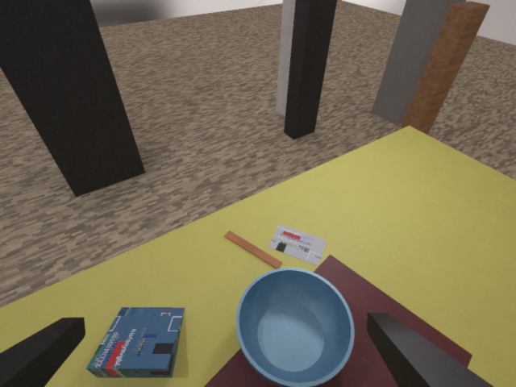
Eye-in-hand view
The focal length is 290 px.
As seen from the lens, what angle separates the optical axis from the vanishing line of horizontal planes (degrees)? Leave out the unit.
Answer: 44
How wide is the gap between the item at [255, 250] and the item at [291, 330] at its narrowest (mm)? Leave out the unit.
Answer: 44
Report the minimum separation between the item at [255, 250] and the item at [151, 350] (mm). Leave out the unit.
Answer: 126
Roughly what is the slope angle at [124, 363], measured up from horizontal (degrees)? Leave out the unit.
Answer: 22
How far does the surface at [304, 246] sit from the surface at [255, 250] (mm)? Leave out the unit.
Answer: 81
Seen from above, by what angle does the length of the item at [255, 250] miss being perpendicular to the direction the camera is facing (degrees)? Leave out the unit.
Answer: 36
